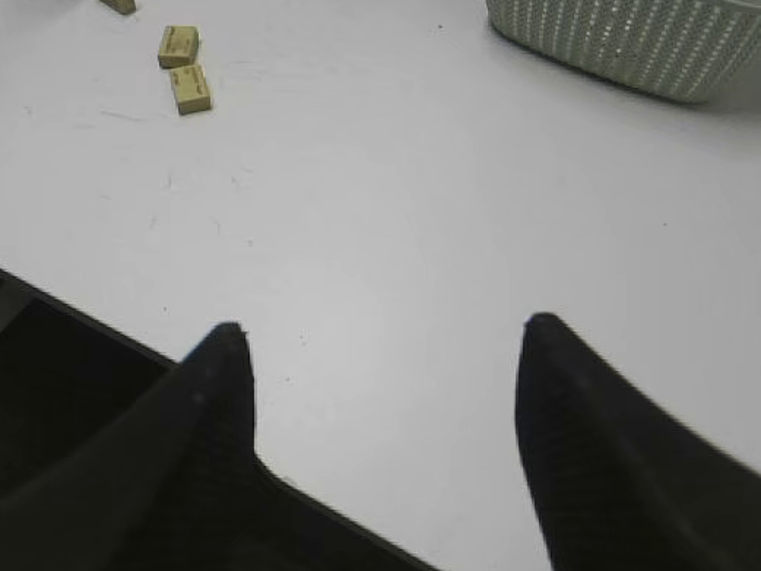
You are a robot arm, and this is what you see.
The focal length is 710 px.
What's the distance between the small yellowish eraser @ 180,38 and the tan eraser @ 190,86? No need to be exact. I get 5 cm.
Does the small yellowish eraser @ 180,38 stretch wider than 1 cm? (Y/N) Y
